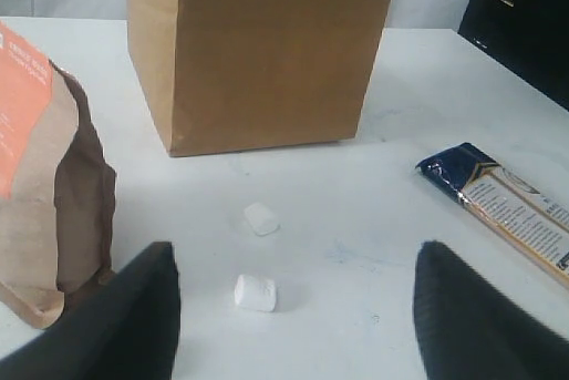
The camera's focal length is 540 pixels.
**Moving the brown paper bag at (265, 10) so it sits at the brown pouch: farther from the camera, or closer to the camera? Return JSON.**
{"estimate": "closer"}

**Find the brown paper bag at (265, 10) in the image. Is the brown pouch to the right or left of it? Return JSON.**
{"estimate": "left"}

**To reach the brown pouch in this image, which way should the brown paper bag at (265, 10) go vertically? Return JSON.**
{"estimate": "down"}

